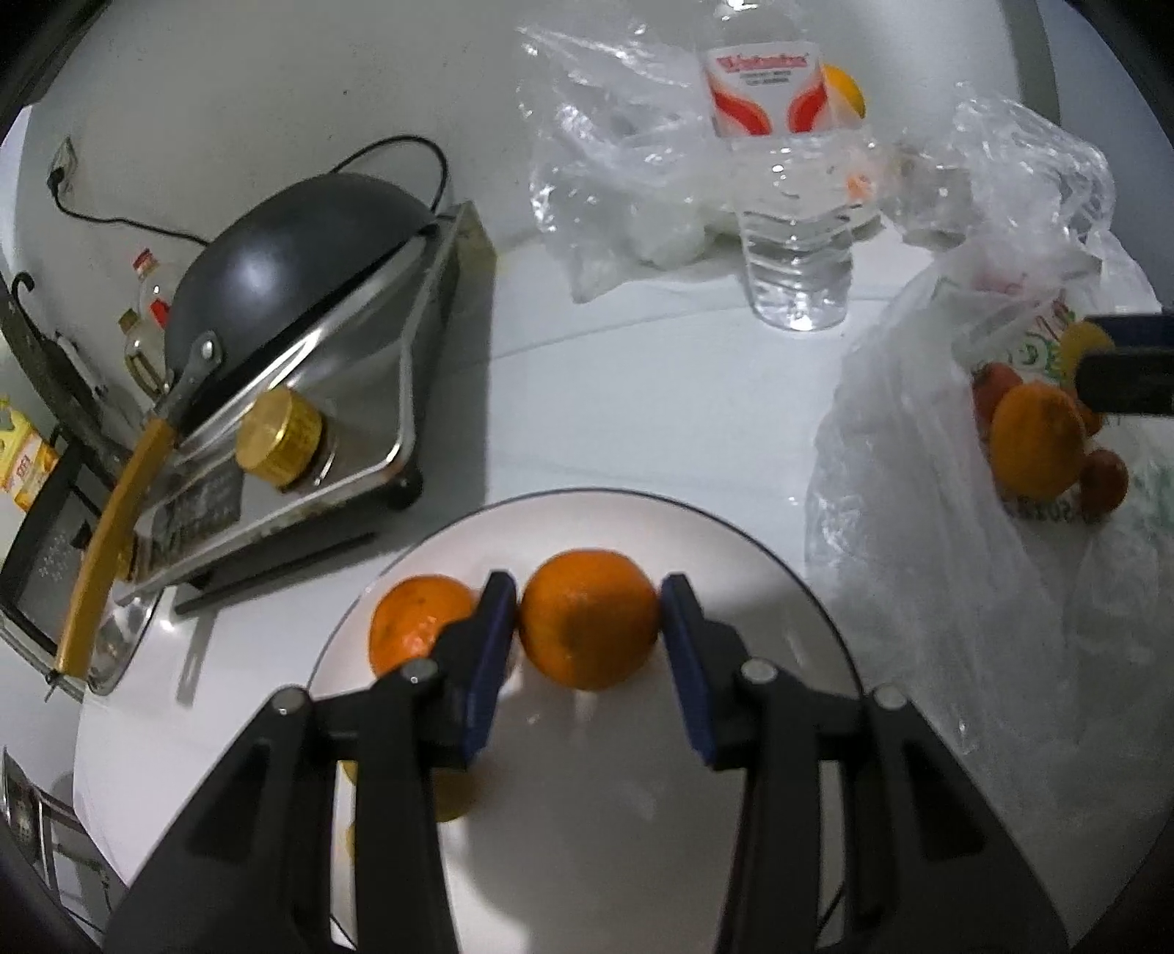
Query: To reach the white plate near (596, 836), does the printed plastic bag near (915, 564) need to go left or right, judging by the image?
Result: left
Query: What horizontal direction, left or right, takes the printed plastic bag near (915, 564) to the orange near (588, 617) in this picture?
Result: left
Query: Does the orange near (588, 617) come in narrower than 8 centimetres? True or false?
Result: true
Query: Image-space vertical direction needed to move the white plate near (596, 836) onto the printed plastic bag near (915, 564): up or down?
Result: up
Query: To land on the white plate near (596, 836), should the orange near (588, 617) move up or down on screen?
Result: down
